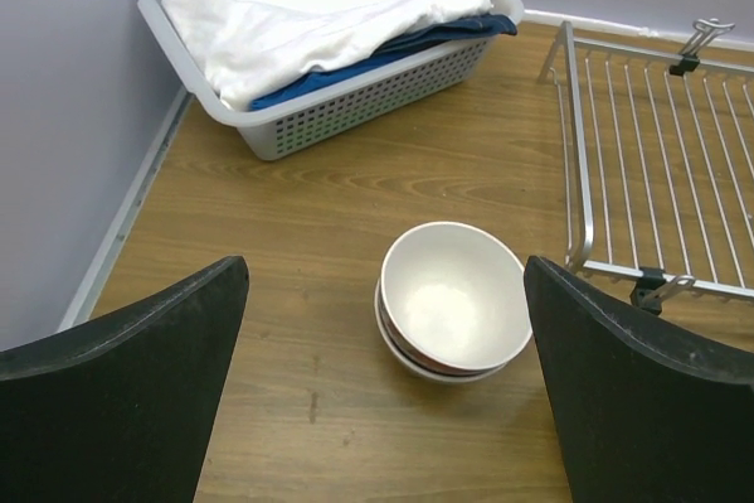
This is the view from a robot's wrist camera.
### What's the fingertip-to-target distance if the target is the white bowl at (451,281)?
26.8 centimetres in a straight line.

